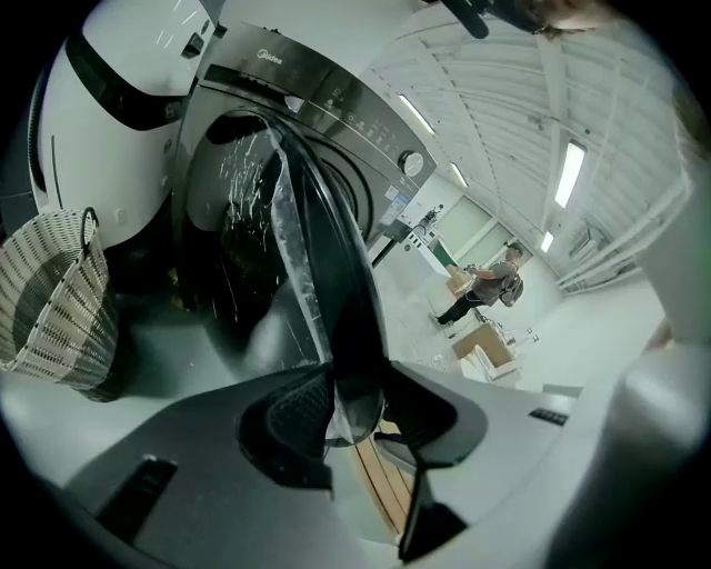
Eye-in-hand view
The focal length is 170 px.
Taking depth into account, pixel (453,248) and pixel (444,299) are 8.4 ft apart.
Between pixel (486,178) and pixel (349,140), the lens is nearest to pixel (349,140).
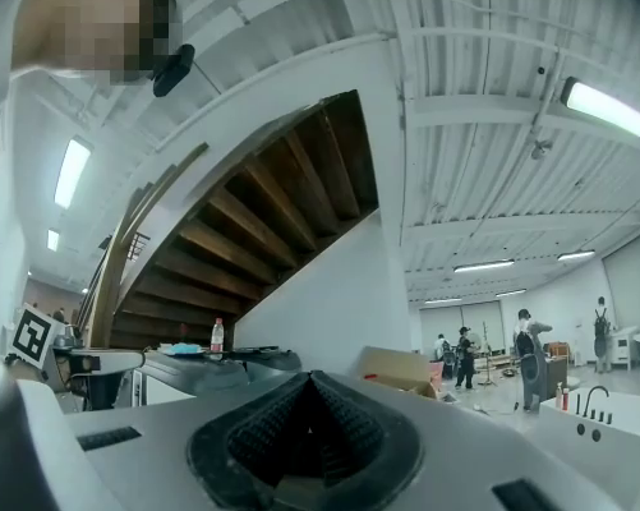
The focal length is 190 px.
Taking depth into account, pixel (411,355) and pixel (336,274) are 3.4 ft apart.
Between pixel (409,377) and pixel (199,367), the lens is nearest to pixel (199,367).
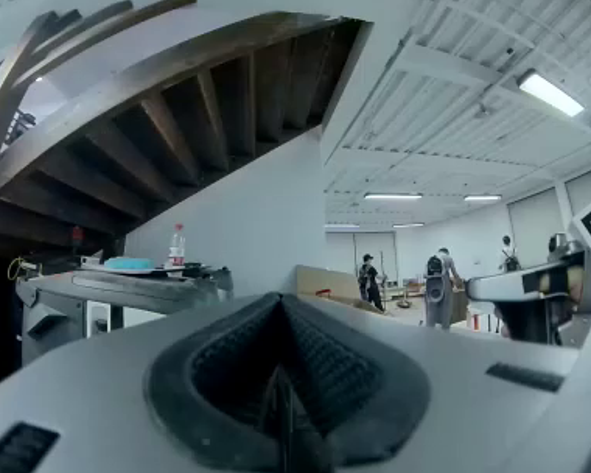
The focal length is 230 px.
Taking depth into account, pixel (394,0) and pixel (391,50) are 1.2 ft apart.
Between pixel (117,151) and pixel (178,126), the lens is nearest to pixel (117,151).
